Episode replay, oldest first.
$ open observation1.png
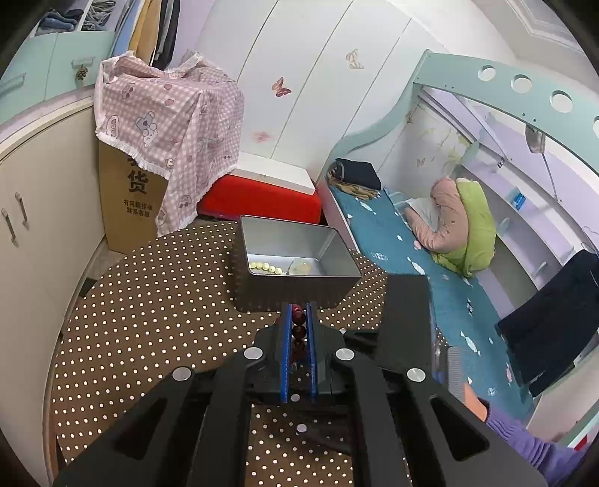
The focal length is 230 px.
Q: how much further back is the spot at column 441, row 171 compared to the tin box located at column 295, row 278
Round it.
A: 149 centimeters farther.
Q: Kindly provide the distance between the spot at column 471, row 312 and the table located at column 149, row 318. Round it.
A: ~148 centimeters
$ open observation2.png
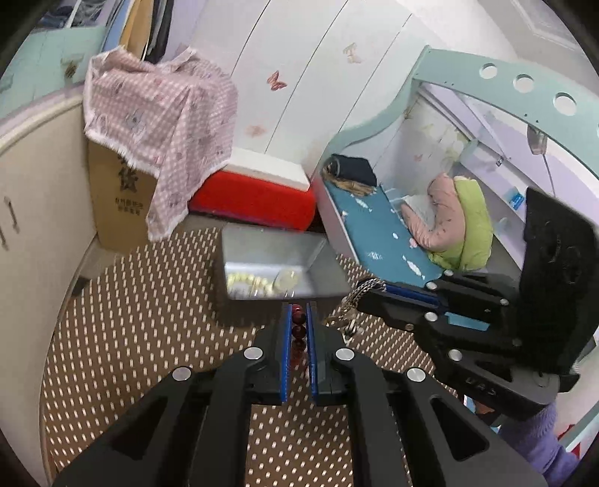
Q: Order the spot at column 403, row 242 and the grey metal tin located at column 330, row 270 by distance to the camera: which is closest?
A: The nearer one is the grey metal tin located at column 330, row 270.
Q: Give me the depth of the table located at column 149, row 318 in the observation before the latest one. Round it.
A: Roughly 20 centimeters from the viewpoint.
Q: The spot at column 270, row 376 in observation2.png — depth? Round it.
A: It's roughly 7 centimeters from the lens.
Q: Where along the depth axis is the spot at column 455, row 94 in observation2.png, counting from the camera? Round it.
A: Estimated at 88 centimeters.
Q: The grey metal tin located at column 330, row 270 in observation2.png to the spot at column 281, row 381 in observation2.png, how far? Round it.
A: About 24 centimeters.
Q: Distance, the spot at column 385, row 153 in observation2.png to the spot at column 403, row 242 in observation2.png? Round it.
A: I'd say 77 centimeters.
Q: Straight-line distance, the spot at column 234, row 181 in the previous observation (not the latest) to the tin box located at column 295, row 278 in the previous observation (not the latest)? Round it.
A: They're about 114 centimeters apart.
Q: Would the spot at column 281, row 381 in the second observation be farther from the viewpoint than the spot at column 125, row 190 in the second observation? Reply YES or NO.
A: NO.
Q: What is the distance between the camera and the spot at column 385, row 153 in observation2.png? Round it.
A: 159 centimeters or so.
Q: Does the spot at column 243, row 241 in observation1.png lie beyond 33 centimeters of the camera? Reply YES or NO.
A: NO.
